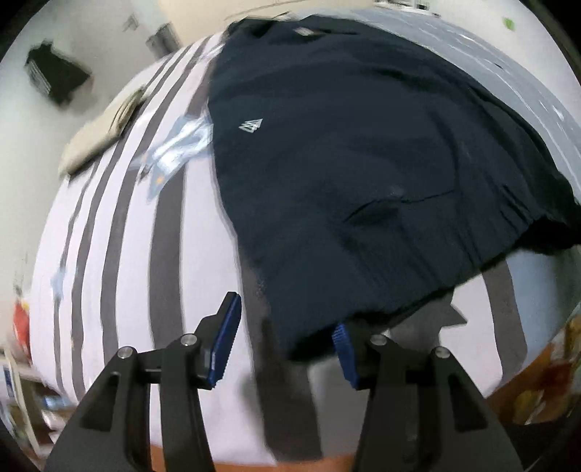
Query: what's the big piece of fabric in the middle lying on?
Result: It's lying on a striped sheet.
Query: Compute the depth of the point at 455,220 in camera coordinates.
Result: around 11.9cm
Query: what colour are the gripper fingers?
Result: The gripper fingers are black.
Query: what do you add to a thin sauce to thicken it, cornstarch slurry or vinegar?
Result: Cornstarch slurry
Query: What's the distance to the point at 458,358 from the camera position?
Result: around 9.6cm
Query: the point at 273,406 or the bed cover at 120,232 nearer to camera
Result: the point at 273,406
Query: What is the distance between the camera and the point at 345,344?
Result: around 7.8cm
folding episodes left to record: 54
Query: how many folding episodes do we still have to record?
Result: There are 54 folding episodes left to record.
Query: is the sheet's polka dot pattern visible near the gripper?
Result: No polka dots, it's striped.
